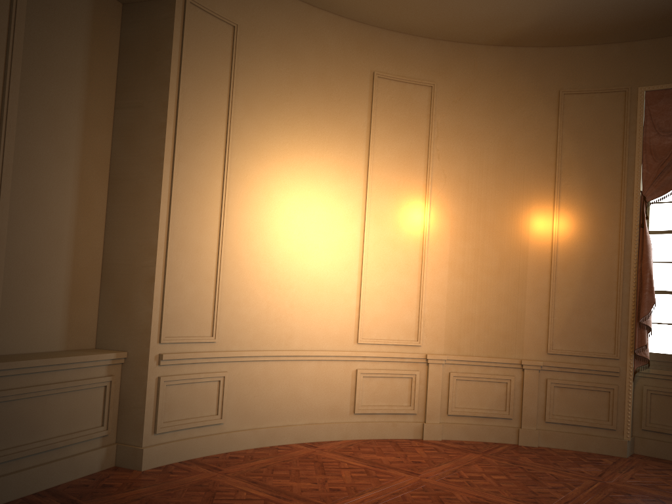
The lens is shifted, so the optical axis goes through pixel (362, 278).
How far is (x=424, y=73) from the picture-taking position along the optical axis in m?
6.23

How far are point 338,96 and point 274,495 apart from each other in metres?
3.83

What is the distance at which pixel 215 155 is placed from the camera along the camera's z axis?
16.4 ft

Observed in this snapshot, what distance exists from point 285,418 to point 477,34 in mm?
4382

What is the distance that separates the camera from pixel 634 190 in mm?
5948

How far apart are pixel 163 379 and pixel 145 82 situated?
239 cm

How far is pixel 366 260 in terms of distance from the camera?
19.6ft

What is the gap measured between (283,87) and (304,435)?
131 inches

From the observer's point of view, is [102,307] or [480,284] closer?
[102,307]

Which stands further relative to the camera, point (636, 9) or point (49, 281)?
point (636, 9)

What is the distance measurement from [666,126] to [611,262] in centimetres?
144

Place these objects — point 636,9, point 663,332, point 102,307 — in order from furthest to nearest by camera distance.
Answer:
point 663,332
point 636,9
point 102,307

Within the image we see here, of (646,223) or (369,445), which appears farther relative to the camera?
(646,223)

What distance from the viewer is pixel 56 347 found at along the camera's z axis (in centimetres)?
432

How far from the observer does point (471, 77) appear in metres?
6.31

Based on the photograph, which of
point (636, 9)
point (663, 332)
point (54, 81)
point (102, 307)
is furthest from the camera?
point (663, 332)

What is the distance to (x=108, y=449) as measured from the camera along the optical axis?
14.6 ft

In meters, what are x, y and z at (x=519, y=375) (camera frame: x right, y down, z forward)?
(1.66, 1.02, 6.16)

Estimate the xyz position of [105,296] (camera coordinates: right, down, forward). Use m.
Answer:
(-2.07, 0.15, 4.68)

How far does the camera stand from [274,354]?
5417 mm

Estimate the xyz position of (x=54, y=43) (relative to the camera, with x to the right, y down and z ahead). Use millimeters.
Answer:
(-2224, -1695, 4192)

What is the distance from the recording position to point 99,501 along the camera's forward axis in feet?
12.3

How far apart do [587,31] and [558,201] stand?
1.72 m
